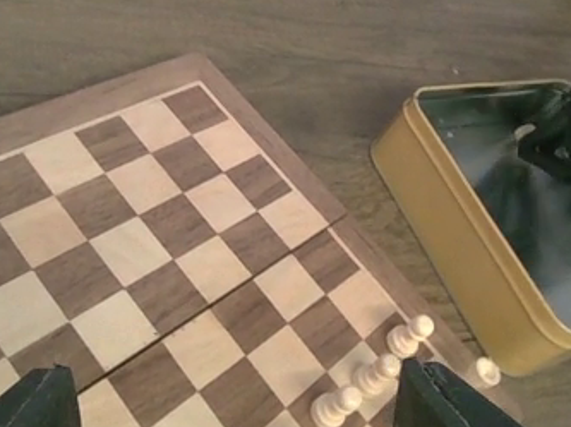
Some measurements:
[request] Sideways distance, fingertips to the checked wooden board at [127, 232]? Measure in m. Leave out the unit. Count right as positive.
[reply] -0.054
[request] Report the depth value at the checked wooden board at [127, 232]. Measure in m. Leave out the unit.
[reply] 0.335
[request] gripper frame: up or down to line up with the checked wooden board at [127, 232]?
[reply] down
